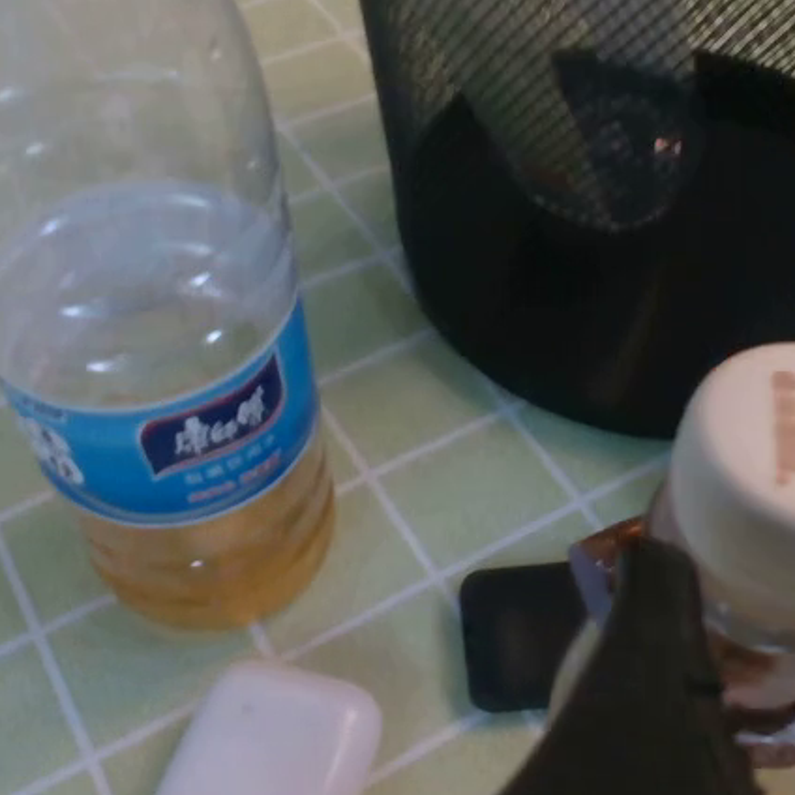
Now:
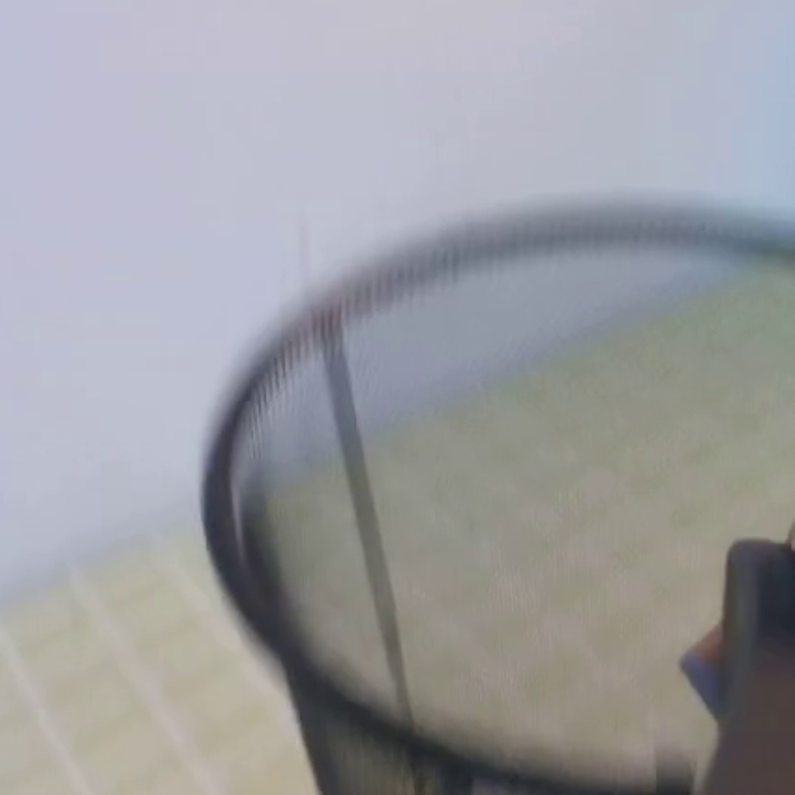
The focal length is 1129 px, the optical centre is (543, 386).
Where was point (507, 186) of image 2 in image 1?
out of view
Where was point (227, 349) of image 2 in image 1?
out of view
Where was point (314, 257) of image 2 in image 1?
out of view
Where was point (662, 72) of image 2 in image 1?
out of view
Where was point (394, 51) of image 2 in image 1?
out of view
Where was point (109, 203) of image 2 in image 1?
out of view
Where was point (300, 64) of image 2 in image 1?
out of view
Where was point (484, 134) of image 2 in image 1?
out of view
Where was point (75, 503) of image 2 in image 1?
out of view
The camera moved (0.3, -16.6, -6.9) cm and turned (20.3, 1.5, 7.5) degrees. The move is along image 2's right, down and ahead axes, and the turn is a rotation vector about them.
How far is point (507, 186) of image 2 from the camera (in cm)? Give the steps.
In image 1: out of view, so can't triangulate
Estimated depth ~ 75.1 cm
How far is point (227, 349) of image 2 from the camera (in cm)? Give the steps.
In image 1: out of view, so can't triangulate
Estimated depth ~ 68.1 cm
